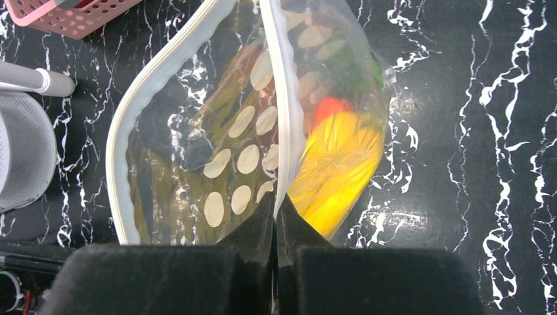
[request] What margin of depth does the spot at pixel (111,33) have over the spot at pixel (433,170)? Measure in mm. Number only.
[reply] 81
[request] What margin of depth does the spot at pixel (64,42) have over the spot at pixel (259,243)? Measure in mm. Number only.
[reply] 349
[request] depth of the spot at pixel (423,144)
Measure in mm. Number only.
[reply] 333
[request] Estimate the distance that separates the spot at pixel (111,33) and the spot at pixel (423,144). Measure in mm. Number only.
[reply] 456
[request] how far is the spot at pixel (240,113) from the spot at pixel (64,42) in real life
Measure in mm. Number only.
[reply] 307
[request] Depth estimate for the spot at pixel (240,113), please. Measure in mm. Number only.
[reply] 379
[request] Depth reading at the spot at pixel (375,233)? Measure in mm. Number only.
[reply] 350
